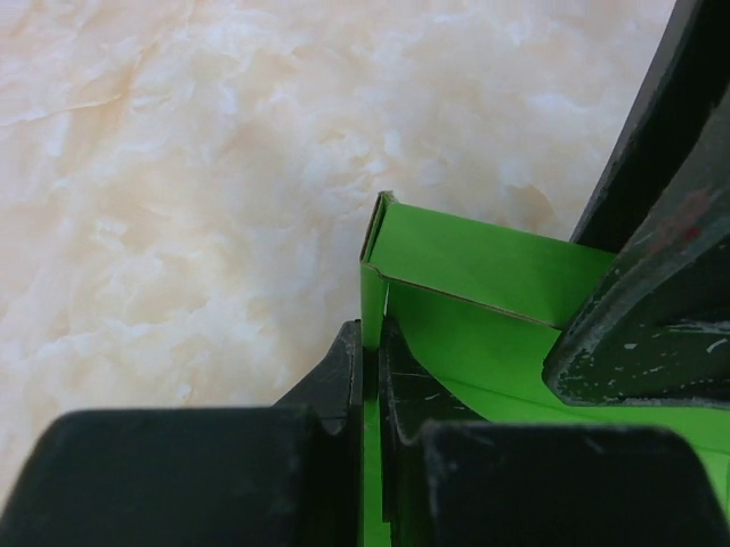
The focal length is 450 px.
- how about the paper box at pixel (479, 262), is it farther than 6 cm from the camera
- yes
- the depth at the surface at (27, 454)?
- 16.5 cm
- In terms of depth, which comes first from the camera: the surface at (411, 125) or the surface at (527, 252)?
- the surface at (527, 252)
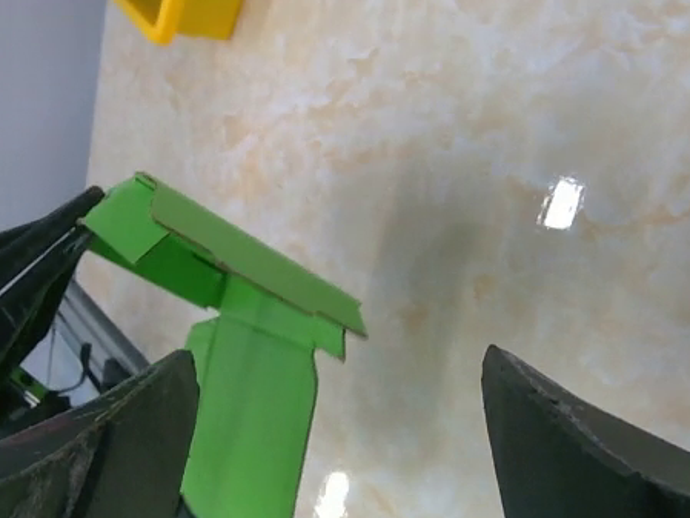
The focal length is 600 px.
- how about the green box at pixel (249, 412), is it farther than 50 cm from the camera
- no
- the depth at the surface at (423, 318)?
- 32.5 cm
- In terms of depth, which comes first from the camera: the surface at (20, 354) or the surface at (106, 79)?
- the surface at (20, 354)
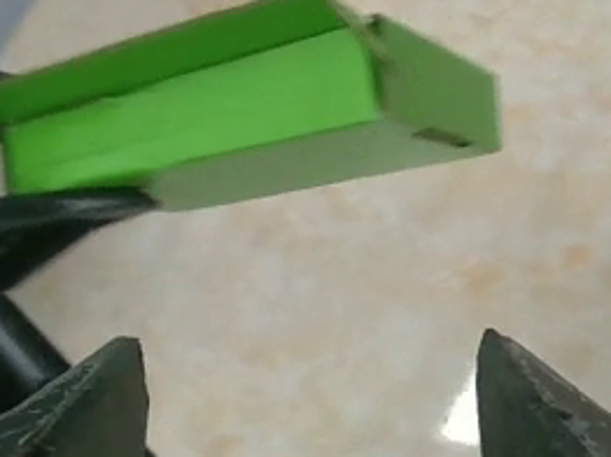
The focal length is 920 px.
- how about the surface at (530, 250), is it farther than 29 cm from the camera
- yes
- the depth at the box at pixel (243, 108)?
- 22.7 cm
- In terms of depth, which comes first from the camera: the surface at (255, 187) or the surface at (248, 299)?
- the surface at (255, 187)
